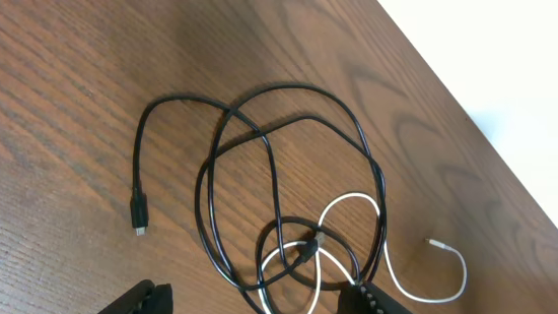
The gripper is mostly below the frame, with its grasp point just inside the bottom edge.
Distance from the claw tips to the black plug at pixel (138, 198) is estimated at 18 cm.
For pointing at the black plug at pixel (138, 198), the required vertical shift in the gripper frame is down.
